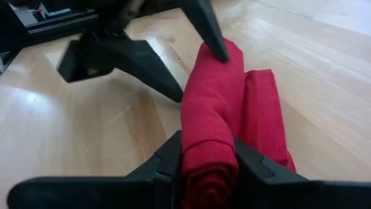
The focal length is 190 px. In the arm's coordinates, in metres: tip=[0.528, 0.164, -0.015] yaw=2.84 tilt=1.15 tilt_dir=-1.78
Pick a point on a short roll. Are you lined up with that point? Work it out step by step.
Short roll: at (210, 110)
Where the gripper would land if lowered straight down: (204, 136)
Error right in the image ≈ 0.006 m
Error up in the image ≈ -0.003 m
Image right, in the arm's axes = (cos(yaw), sin(yaw)) = (cos(2.84), sin(2.84)) = (-0.955, 0.297)
Image up, in the arm's axes = (-sin(yaw), cos(yaw)) = (-0.297, -0.955)
Move = error right × image right + error up × image up = 0.006 × (-0.955, 0.297) + (-0.003) × (-0.297, -0.955) = (-0.005, 0.005) m
Target = tip + move = (0.528, 0.164) + (-0.005, 0.005) = (0.523, 0.169) m
Length of the move = √((-0.005)² + 0.005²) = 0.007 m
Lined up (within 0.02 m)? 0.007 < 0.02, so yes
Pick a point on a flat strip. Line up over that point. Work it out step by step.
Flat strip: at (263, 110)
Where the gripper would land if lowered straight down: (204, 136)
Error right in the image ≈ 0.036 m
Error up in the image ≈ 0.011 m
Image right, in the arm's axes = (cos(yaw), sin(yaw)) = (cos(2.84), sin(2.84)) = (-0.955, 0.297)
Image up, in the arm's axes = (-sin(yaw), cos(yaw)) = (-0.297, -0.955)
Move = error right × image right + error up × image up = 0.036 × (-0.955, 0.297) + 0.011 × (-0.297, -0.955) = (-0.038, 0.000) m
Target = tip + move = (0.528, 0.164) + (-0.038, 0.000) = (0.490, 0.164) m
Length of the move = √((-0.038)² + 0.000²) = 0.038 m
Lined up to begin with (within 0.02 m)? 0.038 ≥ 0.02, so no
